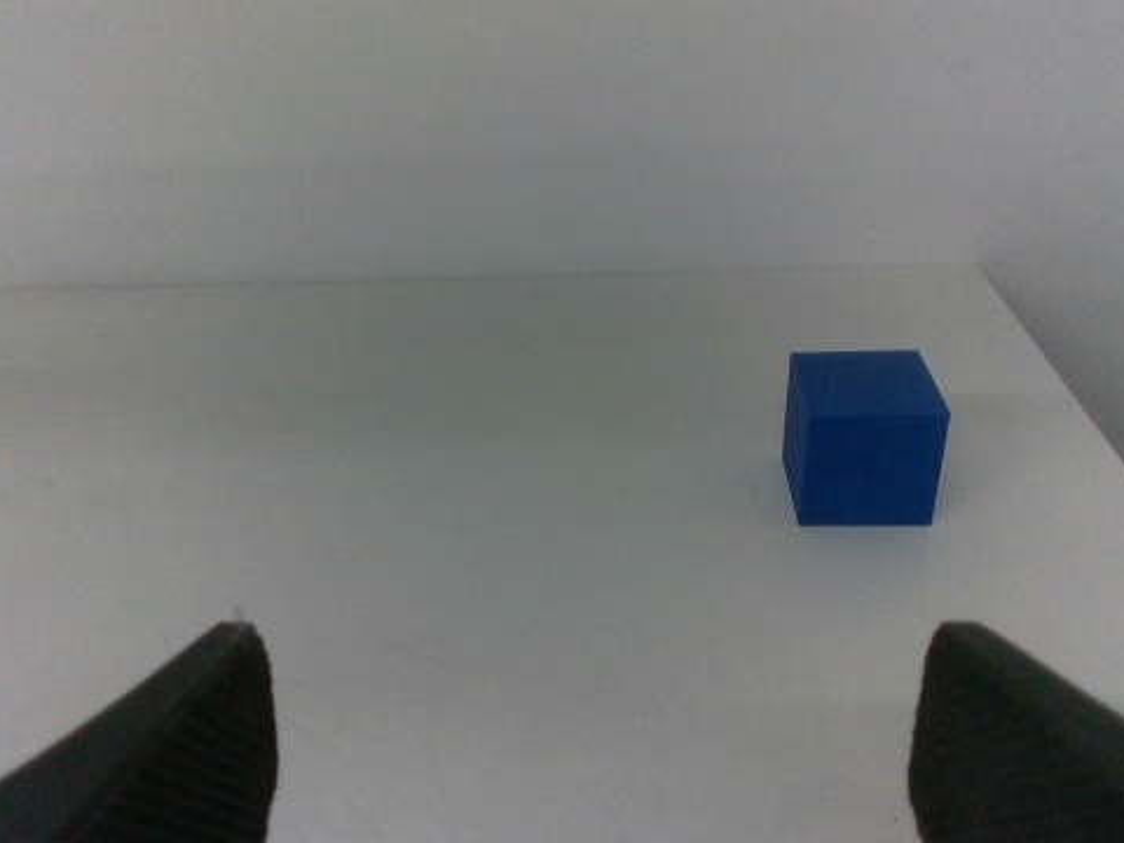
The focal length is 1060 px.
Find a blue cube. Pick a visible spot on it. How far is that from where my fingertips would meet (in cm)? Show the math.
Where the fingertips would meet: pixel (598, 701), depth ≈ 11.9 cm
Blue cube: pixel (869, 410), depth ≈ 38.8 cm
Forward = object depth - fingertip depth = 38.8 - 11.9 = 26.9 cm
Right of the fingertips ≈ 11.4 cm
Down from the fingertips ≈ -3.5 cm
Straight-line distance = sqrt(forward^2 + right^2 + down^2) = sqrt(26.9^2 + 11.4^2 + (-3.5)^2) = 29.4 cm
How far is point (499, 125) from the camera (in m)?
0.599
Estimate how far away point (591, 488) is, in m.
0.451
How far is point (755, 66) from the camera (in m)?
0.576
